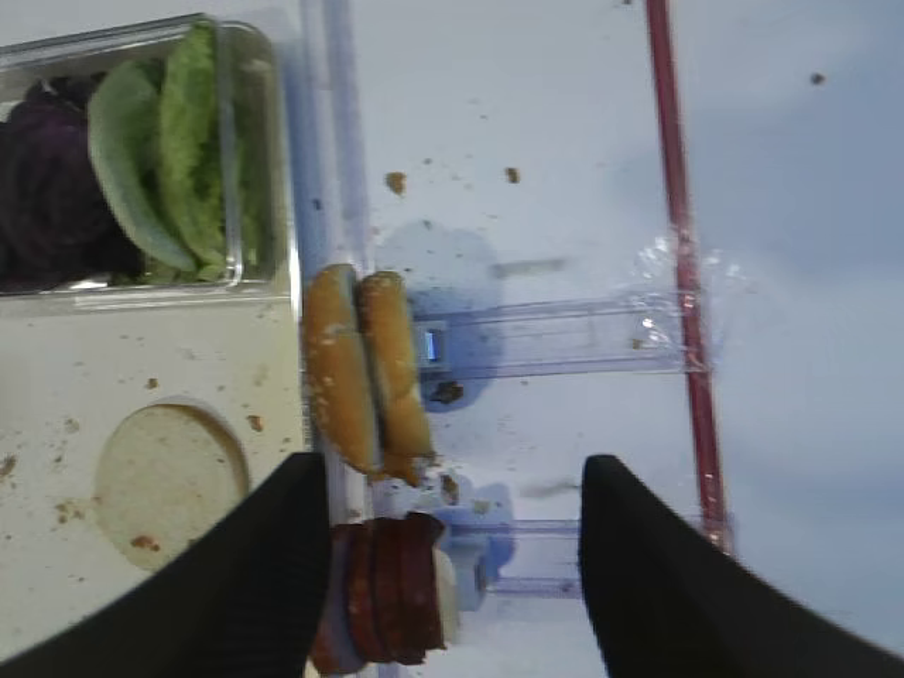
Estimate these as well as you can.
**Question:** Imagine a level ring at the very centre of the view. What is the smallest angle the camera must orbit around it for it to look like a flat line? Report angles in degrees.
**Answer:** 77

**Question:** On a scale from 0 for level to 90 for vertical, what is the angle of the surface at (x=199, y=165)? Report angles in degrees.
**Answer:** 26

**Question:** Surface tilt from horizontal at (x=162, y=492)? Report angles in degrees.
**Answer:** 4

